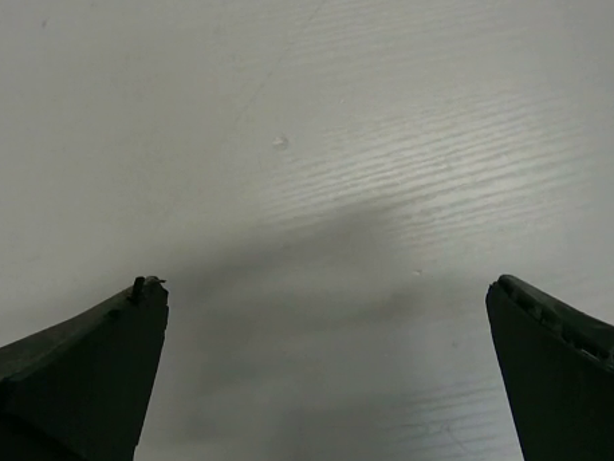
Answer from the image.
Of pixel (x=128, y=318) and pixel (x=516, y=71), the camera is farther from pixel (x=516, y=71).
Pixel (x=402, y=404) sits 20.9 centimetres from the camera.
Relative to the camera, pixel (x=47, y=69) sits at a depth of 22.3 centimetres.
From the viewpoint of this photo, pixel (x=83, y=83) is 22.1 centimetres away.
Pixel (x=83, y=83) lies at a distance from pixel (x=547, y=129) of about 19.0 centimetres.
